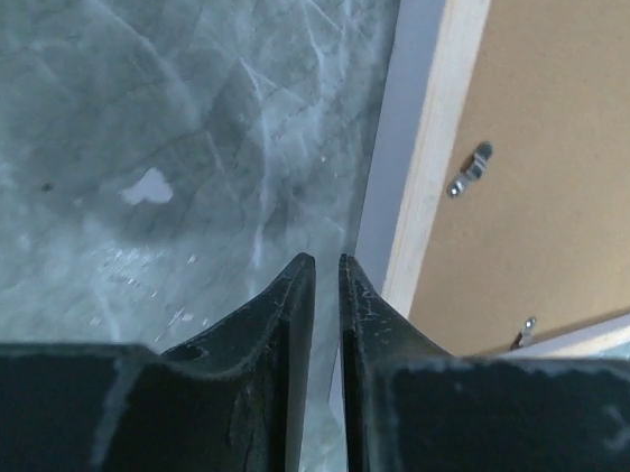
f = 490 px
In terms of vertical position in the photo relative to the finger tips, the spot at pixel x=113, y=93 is further up.
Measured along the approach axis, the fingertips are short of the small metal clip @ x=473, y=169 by 0.04m.
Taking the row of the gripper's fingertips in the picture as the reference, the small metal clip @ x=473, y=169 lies above it.
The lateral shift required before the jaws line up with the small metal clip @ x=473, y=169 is 0.05m to the right.
